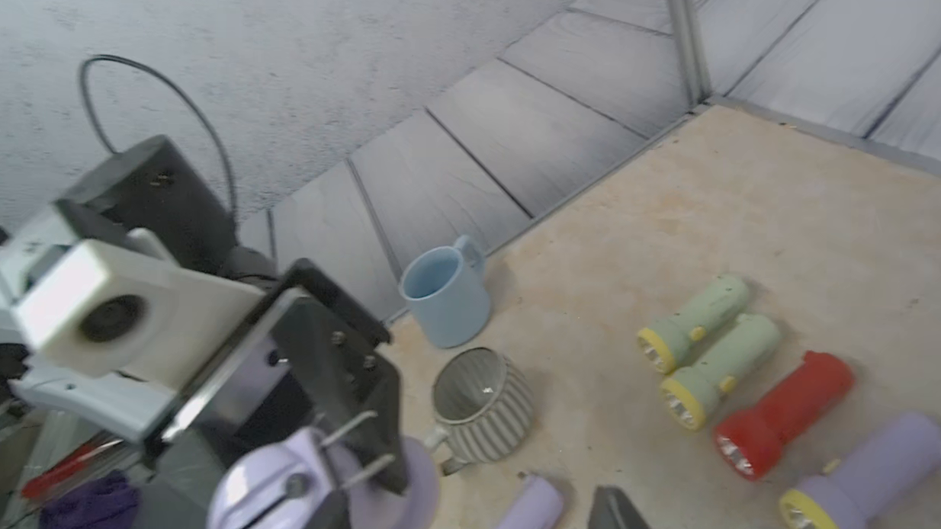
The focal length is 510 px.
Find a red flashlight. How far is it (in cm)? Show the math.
Position in the image: (752, 437)
Edge pixels: (727, 461), (844, 363)
Span in the image = √((844 − 727)² + (461 − 363)²) = 153 px
Actual span ≈ 12.3 cm
Depth = focal length × actual span ÷ span in the image = 510 × 12.3 ÷ 153 = 41.0 cm
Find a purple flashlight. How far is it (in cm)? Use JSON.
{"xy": [828, 510], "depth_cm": 34.5}
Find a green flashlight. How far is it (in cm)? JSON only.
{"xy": [701, 383], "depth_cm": 44.7}
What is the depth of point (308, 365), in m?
0.198
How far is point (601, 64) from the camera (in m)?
0.788
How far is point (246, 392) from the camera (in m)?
0.214
